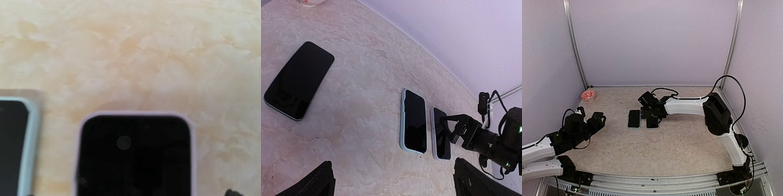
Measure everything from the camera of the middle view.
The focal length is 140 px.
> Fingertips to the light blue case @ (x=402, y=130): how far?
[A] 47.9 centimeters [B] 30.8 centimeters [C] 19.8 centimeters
[C] 19.8 centimeters
